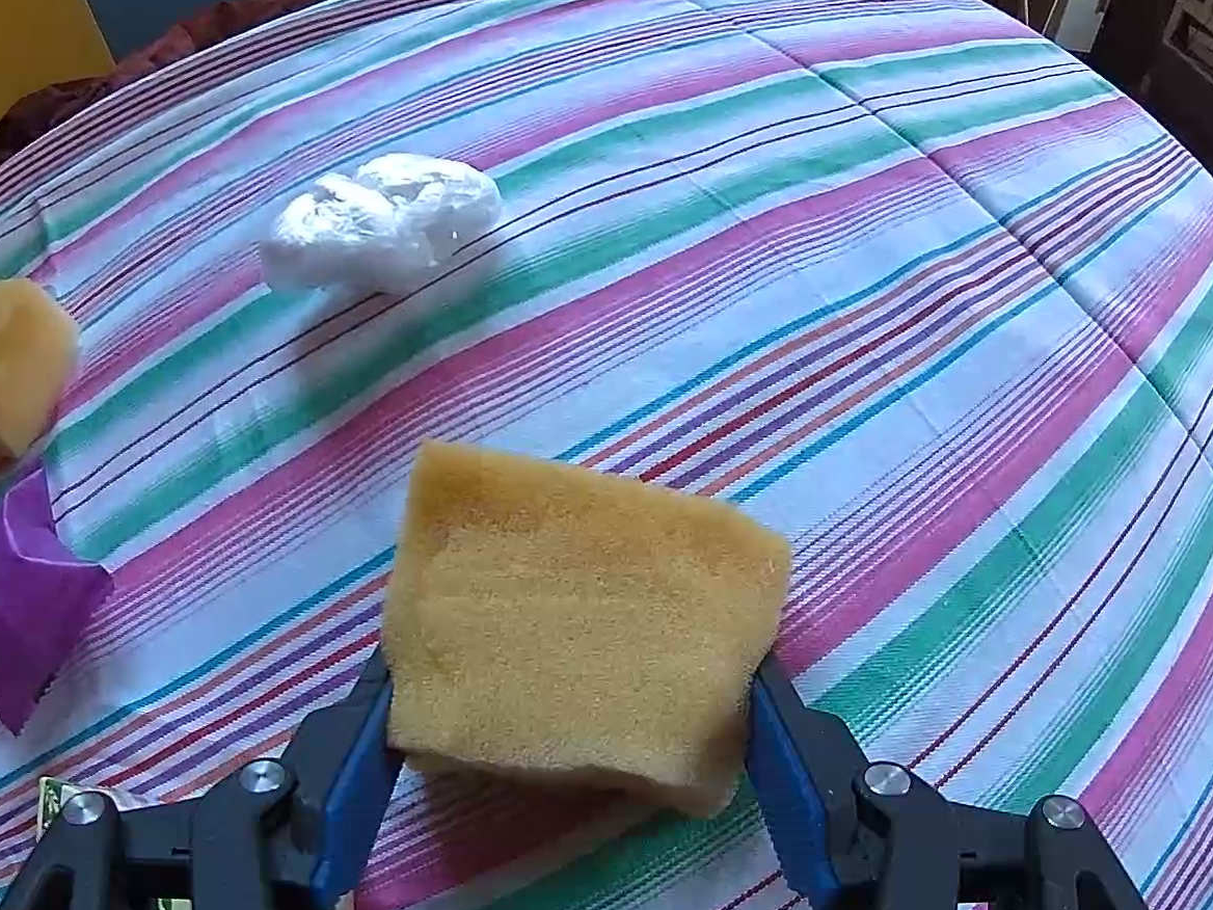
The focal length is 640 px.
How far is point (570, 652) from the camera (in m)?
0.102
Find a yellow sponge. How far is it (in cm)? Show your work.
Position in the image: (584, 627)
Edge pixels: (387, 593), (756, 665)
Apparent size = √((756 - 387)² + (665 - 593)²) = 376 px
True size ≈ 6.5 cm
Depth = focal length · true size / apparent size = 640 · 6.5 / 376 = 11.1 cm
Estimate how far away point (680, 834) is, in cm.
11.1
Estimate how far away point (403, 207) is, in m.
0.149
